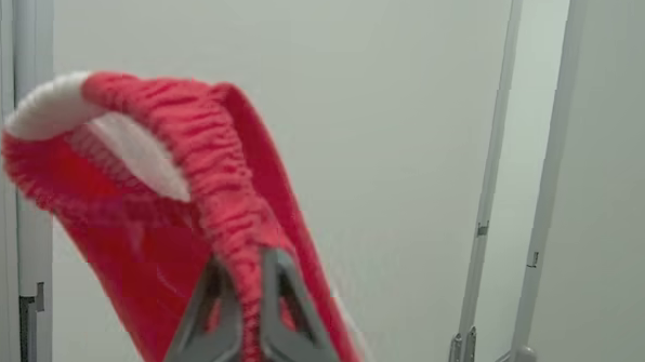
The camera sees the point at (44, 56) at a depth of 0.526 meters.
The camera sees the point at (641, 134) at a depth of 0.962 meters.
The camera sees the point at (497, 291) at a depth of 1.375 meters.
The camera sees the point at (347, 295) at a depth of 0.960 meters.
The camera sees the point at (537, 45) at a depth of 1.325 meters.
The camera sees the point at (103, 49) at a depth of 0.578 meters.
